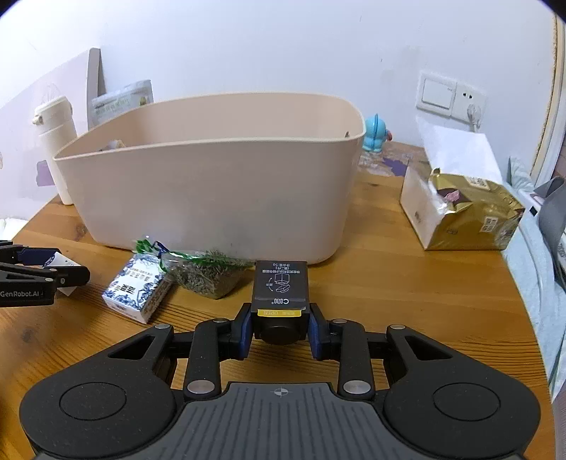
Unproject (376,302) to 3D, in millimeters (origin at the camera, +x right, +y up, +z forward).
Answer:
(80, -43, 206)

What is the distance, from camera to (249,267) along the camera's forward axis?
227mm

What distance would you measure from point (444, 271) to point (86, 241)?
16.09 inches

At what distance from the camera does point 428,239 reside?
0.242 metres

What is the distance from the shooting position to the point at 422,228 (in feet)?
0.839

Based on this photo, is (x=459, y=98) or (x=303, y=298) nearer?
(x=303, y=298)

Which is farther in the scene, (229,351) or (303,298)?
(303,298)

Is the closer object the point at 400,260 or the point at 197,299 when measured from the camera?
the point at 197,299

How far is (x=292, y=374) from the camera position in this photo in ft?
0.531

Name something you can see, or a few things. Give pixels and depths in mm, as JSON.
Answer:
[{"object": "black box", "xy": [280, 288], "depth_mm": 135}]

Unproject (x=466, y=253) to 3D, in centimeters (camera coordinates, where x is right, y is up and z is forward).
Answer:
(21.0, -0.4, 24.6)

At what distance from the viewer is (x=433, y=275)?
0.225 meters

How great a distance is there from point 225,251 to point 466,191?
0.241 m

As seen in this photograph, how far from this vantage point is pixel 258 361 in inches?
6.66

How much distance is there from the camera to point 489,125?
1.385 feet

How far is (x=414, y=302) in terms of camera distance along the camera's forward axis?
20.3 cm

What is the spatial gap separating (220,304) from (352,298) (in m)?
0.106

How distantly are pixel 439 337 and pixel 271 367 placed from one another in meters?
0.133
